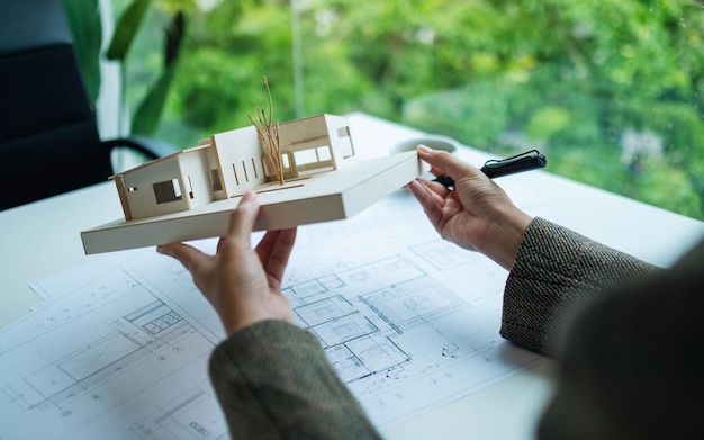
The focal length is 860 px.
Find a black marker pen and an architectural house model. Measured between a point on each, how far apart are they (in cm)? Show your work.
Black marker pen: at (505, 167), depth ~ 83.1 cm
Architectural house model: at (243, 169), depth ~ 78.0 cm
Offset in the image plane ~ 24.8 cm
Depth offset = 83.1 - 78.0 = 5.1 cm
Distance = sqrt(offset in the image plane**2 + depth offset**2) = sqrt(24.8**2 + 5.1**2) = 25.3 cm
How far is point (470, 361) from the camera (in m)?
0.718
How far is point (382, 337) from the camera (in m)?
0.748
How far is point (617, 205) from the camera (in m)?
0.961
